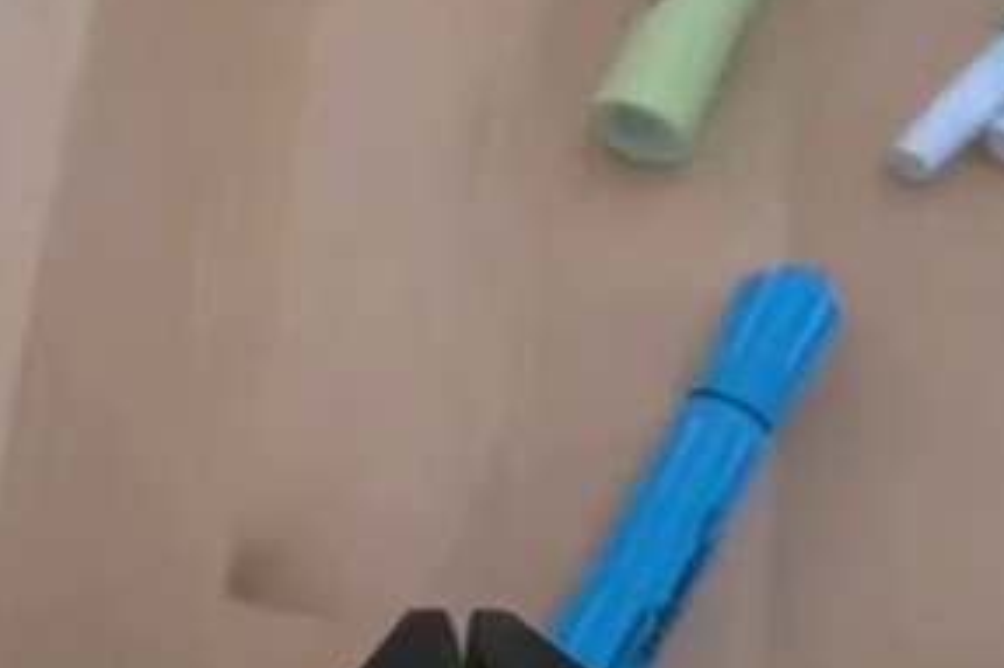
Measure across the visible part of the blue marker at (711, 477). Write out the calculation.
Physical size ≈ 1.5 cm
Edges: (659, 449), (742, 494)
Size in pixels = √((742 - 659)² + (494 - 449)²) = 94 px
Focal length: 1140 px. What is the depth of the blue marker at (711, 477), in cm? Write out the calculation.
Depth = focal length · physical size / size in pixels = 1140 · 1.5 / 94 = 18.2 cm
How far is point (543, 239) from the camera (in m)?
0.212
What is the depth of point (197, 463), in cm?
21.1
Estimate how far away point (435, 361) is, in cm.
20.9
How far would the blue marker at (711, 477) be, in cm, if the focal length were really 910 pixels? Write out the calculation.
Depth = focal length · physical size / size in pixels = 910 · 1.5 / 94 = 14.5 cm
